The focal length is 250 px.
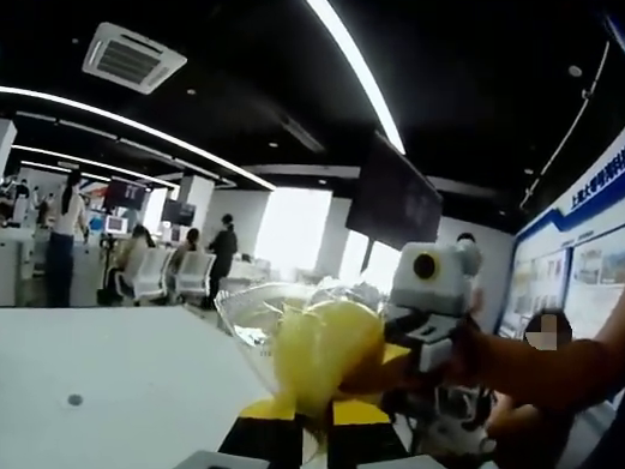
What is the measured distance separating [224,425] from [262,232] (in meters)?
4.385

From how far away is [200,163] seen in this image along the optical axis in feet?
15.110

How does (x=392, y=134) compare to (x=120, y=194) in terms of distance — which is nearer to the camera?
(x=392, y=134)

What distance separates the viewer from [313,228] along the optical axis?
4326 mm

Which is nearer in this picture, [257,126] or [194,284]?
[194,284]

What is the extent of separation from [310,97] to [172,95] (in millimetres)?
1681

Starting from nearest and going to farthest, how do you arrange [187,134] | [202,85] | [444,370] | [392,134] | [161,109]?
[444,370] < [392,134] < [202,85] < [161,109] < [187,134]

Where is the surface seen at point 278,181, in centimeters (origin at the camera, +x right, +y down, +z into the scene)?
(-61.9, -99.0, 464.6)

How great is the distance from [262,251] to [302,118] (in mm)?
2635

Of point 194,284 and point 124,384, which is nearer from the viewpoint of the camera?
point 124,384

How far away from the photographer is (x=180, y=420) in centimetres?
35.7

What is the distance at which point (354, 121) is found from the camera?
2581mm

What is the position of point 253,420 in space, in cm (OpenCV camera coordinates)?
(-2.3, 6.8, 7.4)

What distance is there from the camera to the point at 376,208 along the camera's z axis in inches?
30.78

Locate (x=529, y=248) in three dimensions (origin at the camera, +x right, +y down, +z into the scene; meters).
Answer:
(2.390, 0.048, 2.043)

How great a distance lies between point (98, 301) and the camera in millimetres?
1929

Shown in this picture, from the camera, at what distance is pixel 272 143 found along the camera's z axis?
11.412ft

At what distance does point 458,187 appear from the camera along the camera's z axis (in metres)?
2.530

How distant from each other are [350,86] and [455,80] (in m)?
0.938

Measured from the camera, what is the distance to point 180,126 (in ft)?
10.591

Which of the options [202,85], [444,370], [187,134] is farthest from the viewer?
[187,134]

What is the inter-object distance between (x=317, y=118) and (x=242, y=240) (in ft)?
9.424

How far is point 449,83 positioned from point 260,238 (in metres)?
3.951
